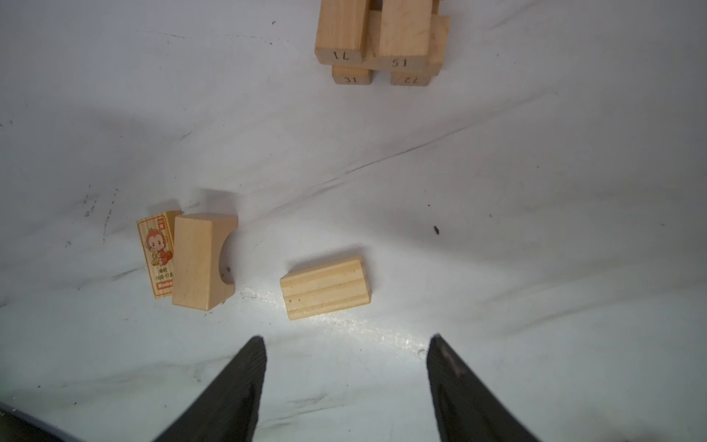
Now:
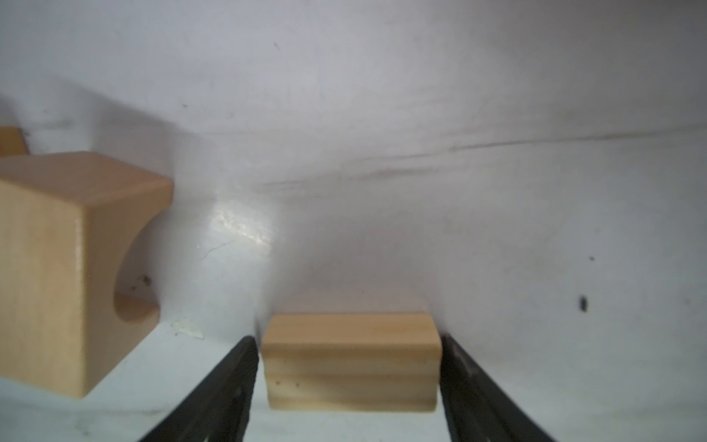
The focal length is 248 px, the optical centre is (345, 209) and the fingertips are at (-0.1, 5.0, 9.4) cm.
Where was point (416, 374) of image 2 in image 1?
[353, 279]
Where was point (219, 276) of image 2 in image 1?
[259, 259]
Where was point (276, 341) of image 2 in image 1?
[286, 277]
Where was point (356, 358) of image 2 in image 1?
[323, 278]
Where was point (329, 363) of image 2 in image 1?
[311, 283]
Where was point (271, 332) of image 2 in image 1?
[285, 276]
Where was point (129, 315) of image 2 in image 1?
[223, 281]
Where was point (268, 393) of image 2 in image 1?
[287, 309]
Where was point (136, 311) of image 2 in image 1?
[225, 282]
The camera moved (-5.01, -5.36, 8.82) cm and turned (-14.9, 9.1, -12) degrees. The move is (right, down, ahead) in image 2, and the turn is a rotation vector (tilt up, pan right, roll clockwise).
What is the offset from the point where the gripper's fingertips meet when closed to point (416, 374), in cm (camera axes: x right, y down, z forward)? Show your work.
Same point in image 1: (353, 279)
Lens distortion: small
Corrected for the turn = (353, 279) rotated by (14.9, -9.1, 12) degrees = (306, 209)
Parallax in y = 209 − 374 = -165 px
Pixels from centre = 209 − 209 = 0 px
Depth = (focal length × move down − pixels from centre × move ahead) / parallax = (248 × (-5.36) − 0 × 8.82) / (-165) = (-1329.28 − 0) / (-165) = -1329.28 / (-165) = 8.1 cm
Right of the camera ≈ 2.3 cm
Down from the camera ≈ 5.1 cm
Offset = (right, down, depth) − fingertips = (2.3, 5.1, 8.1) − (-0.1, 5.0, 9.4) = (2.4, 0.1, -1.3) cm
Between the fingers? maybe
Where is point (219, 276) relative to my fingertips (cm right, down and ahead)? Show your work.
Same point in image 1: (259, 259)
Lens distortion: small
Corrected for the turn = (259, 259) rotated by (14.9, -9.1, 12) degrees = (211, 171)
Parallax in y = 171 − 276 = -105 px
Pixels from centre = 171 − 209 = -38 px
Depth = (focal length × move down − pixels from centre × move ahead) / parallax = (248 × (-5.36) − (-38) × 8.82) / (-105) = (-1329.28 − (-335.16)) / (-105) = -994.12 / (-105) = 9.5 cm
Right of the camera ≈ -4.8 cm
Down from the camera ≈ 2.4 cm
Offset = (right, down, depth) − fingertips = (-4.8, 2.4, 9.5) − (-0.1, 5.0, 9.4) = (-4.7, -2.6, 0.1) cm
Between the fingers? no
